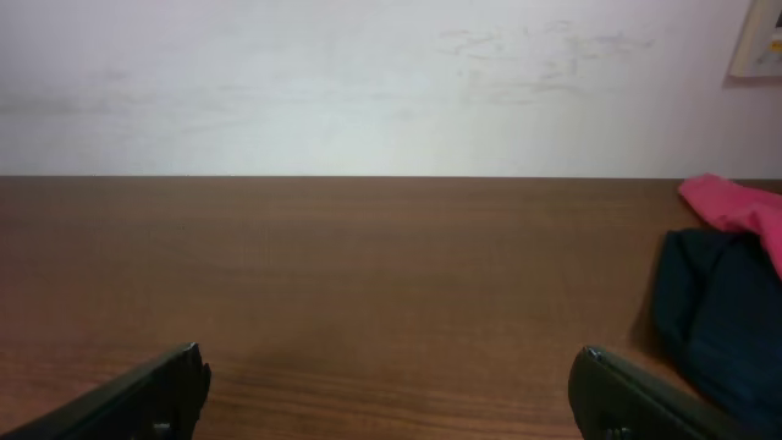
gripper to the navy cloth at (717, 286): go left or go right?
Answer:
right
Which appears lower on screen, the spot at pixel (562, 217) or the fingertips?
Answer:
the fingertips
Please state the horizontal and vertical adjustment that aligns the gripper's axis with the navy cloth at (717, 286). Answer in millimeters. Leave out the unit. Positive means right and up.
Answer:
[274, -116]
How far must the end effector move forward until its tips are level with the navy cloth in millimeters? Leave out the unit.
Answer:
204
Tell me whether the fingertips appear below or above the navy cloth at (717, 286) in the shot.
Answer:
below
